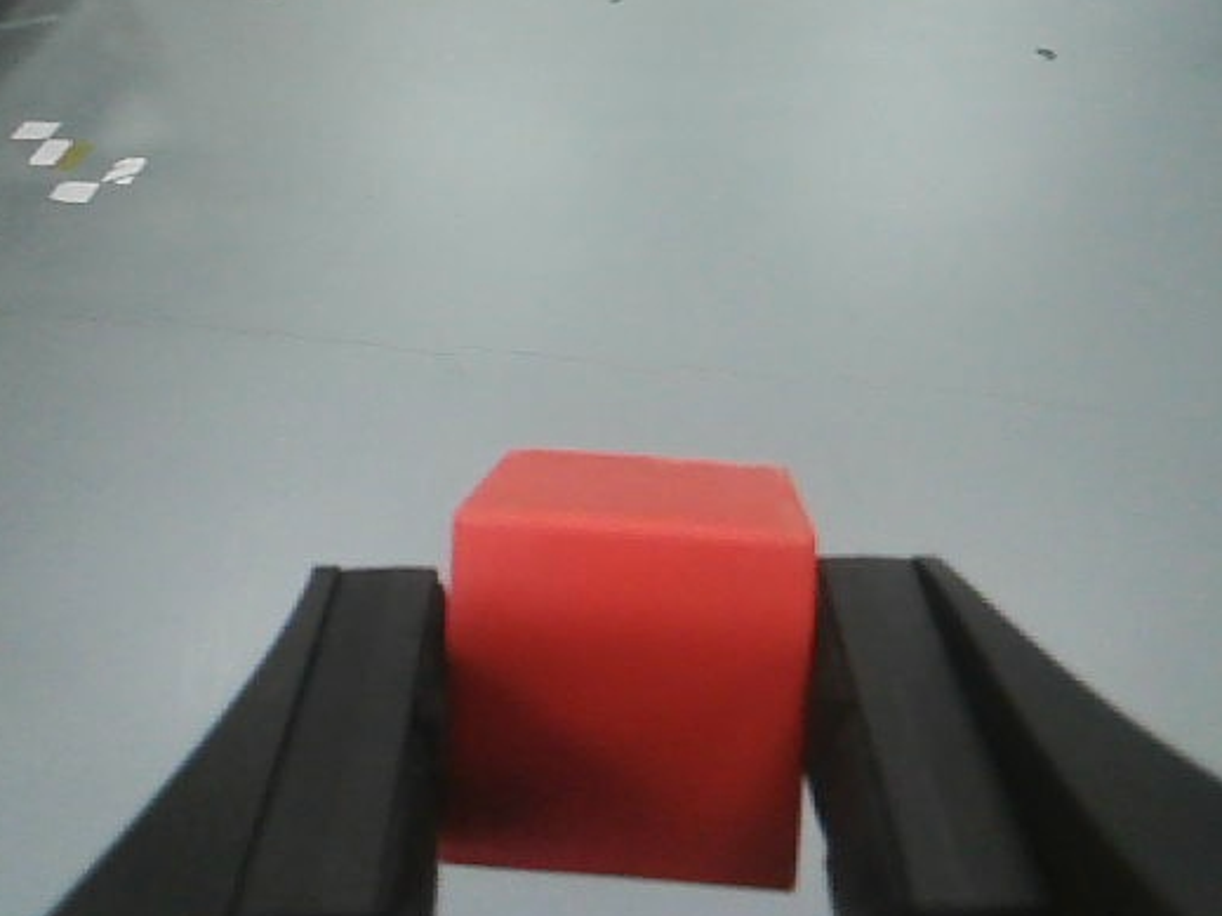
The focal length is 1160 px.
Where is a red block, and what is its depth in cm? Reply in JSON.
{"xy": [625, 695], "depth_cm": 11.5}
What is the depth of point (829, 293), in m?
1.477
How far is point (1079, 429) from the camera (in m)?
1.294
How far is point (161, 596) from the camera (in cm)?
124.5
